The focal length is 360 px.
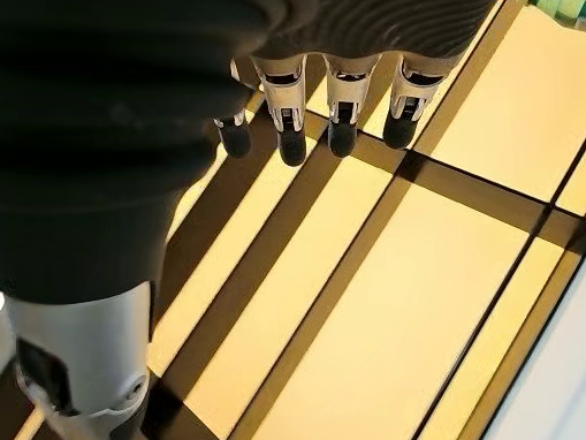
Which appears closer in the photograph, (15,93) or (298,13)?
(15,93)

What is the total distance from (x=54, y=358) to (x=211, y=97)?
55mm

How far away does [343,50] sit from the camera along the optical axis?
9.4 centimetres

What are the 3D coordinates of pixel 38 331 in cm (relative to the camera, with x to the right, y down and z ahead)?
(-4.6, 2.0, 6.4)

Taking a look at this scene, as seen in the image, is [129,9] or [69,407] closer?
[129,9]

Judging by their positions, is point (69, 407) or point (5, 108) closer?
point (5, 108)

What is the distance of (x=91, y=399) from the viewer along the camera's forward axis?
71 millimetres

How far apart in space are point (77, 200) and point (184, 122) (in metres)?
0.020

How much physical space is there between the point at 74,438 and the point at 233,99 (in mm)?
79

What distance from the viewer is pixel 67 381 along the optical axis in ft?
0.224

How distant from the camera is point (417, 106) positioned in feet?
0.478

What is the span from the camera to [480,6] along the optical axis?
0.283 ft

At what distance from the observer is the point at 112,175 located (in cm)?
5.5

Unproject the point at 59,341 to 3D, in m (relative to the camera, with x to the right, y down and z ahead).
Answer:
(-0.043, 0.022, 0.064)

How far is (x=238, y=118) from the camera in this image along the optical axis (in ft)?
0.547

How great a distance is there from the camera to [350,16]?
0.083 m

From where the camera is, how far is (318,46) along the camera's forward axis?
94 mm

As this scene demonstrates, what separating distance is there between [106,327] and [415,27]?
91mm

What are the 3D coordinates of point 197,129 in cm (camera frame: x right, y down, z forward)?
(-1.6, -1.5, 6.4)
